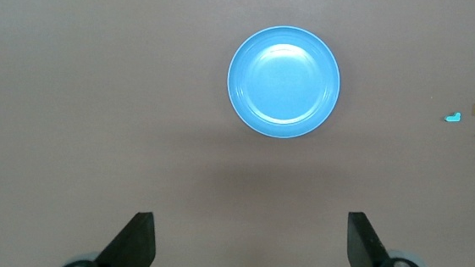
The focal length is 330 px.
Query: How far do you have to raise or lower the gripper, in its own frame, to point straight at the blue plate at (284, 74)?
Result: up: 62 mm
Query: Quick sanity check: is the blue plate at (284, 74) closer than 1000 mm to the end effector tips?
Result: yes
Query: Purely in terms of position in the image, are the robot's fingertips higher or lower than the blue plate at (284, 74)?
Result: lower
